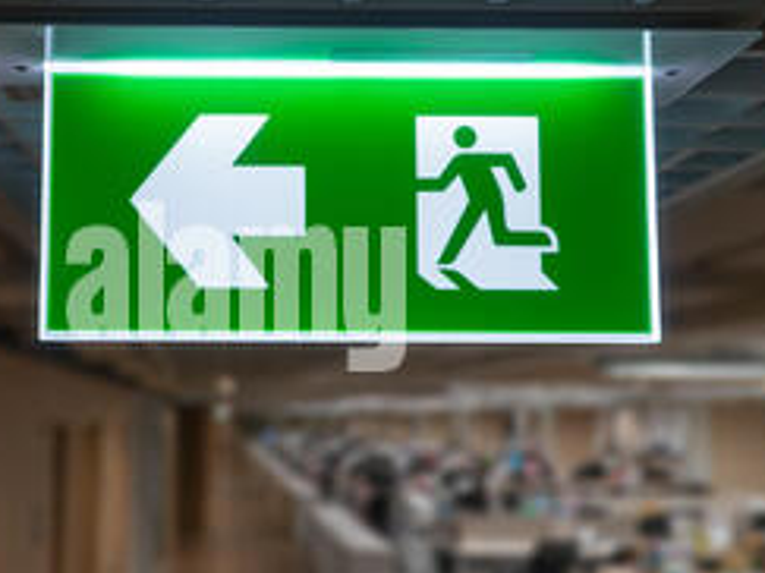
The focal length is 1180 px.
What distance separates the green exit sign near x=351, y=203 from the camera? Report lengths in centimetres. 68.1
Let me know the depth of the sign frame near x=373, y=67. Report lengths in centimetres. 69.5
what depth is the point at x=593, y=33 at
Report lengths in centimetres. 67.7
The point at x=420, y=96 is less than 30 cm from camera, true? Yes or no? No
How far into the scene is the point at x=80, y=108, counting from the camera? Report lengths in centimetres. 69.0
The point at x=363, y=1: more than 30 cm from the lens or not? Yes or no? Yes
